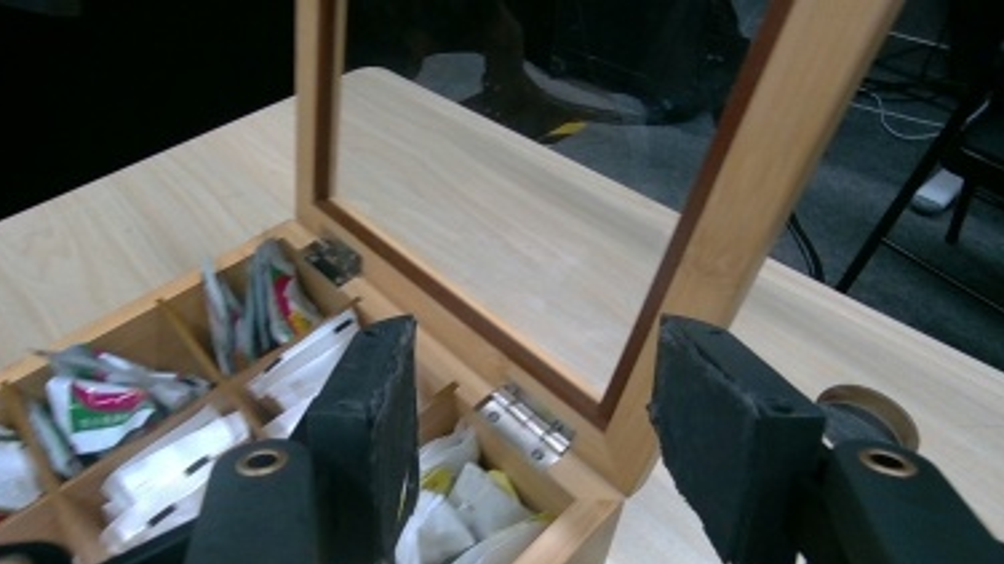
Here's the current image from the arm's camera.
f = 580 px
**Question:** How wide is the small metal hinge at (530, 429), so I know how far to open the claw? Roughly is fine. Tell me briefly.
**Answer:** About 2cm, judging by the image.

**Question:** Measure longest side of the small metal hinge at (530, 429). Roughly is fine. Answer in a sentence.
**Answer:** It comes to about 4cm.

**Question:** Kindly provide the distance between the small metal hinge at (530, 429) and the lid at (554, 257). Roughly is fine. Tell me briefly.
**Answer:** About 7cm apart.

